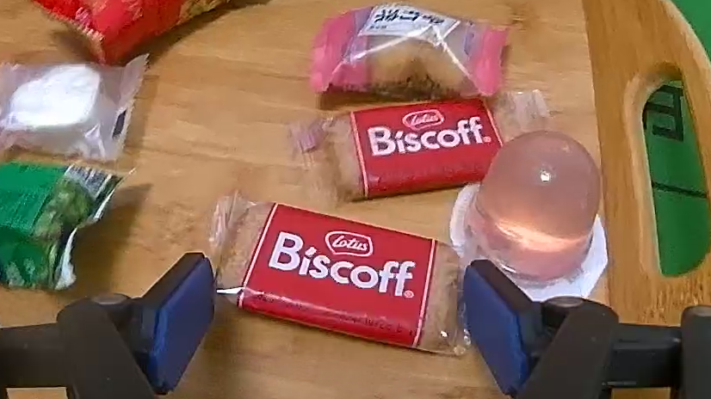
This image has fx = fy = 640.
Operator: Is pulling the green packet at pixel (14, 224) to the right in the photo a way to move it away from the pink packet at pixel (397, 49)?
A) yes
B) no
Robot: B
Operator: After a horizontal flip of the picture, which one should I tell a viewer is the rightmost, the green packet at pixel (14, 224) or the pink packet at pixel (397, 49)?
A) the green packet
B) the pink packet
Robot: A
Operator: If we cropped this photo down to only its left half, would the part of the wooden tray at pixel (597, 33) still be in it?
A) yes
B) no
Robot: B
